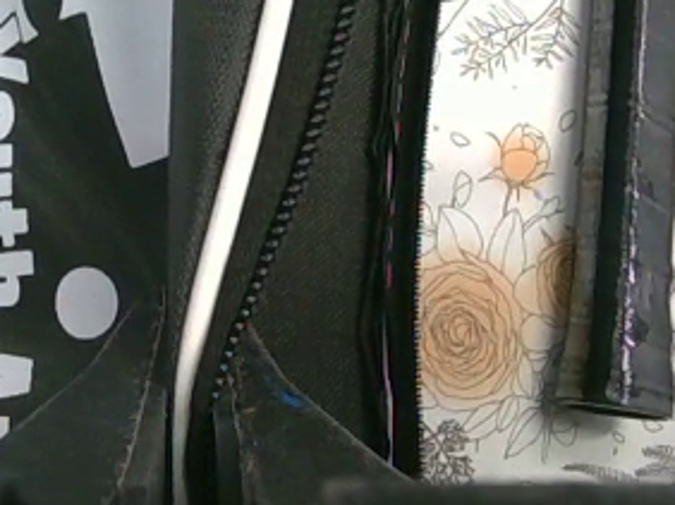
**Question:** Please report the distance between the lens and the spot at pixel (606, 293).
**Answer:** 10.6 in

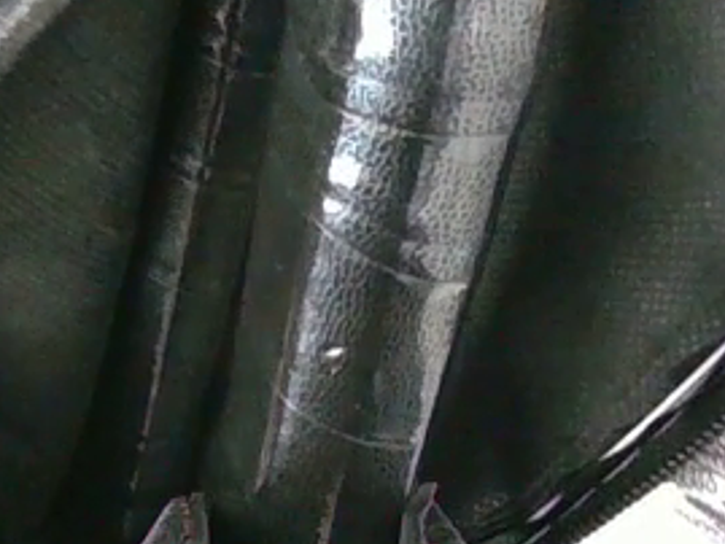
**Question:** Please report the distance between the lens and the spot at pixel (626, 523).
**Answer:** 6.7 in

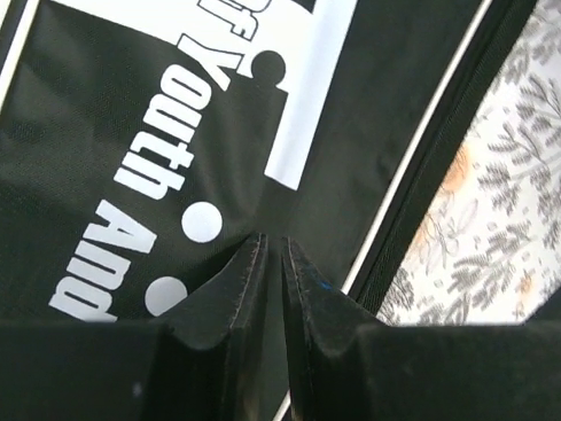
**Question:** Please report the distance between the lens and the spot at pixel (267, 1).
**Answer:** 6.8 in

